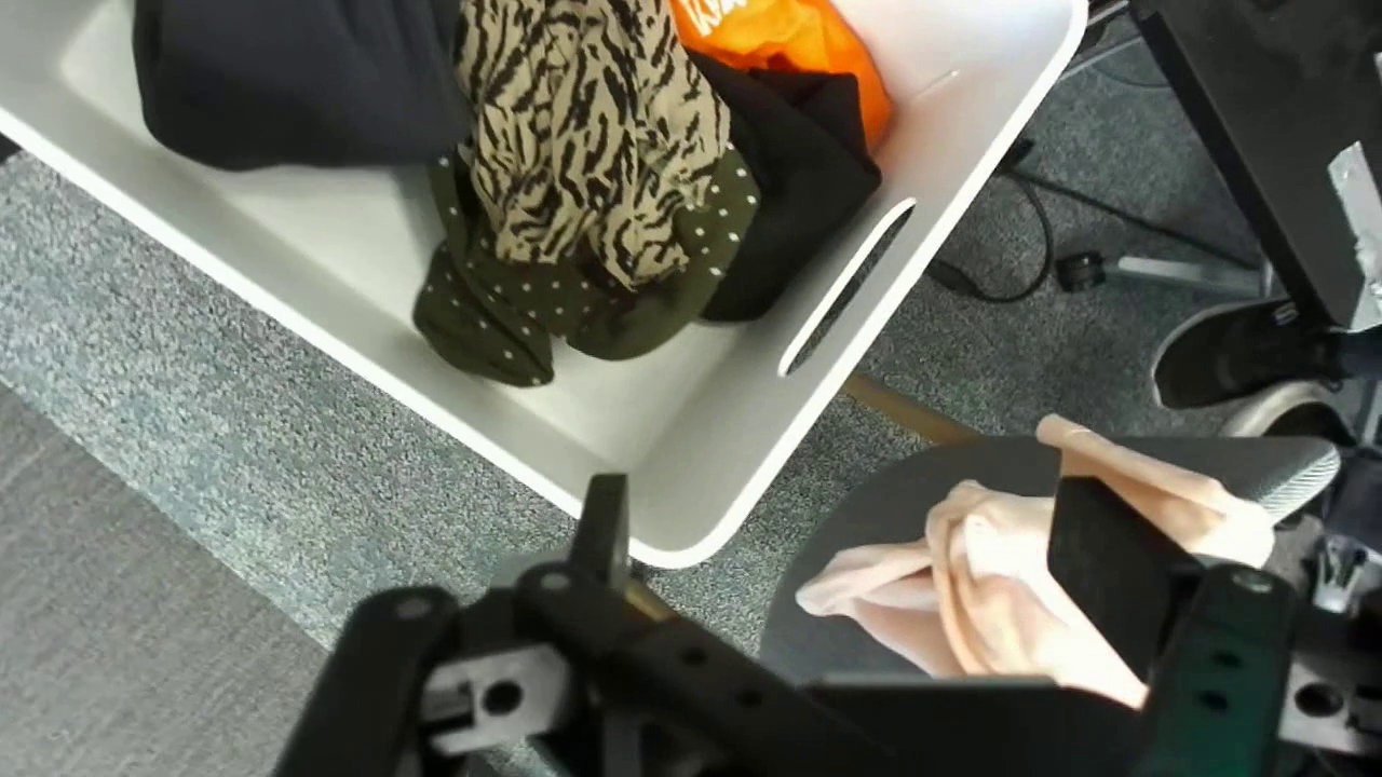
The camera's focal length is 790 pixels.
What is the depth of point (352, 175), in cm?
40.6
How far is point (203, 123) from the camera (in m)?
0.35
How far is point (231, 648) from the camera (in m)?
1.09
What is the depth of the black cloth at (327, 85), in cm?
33.9
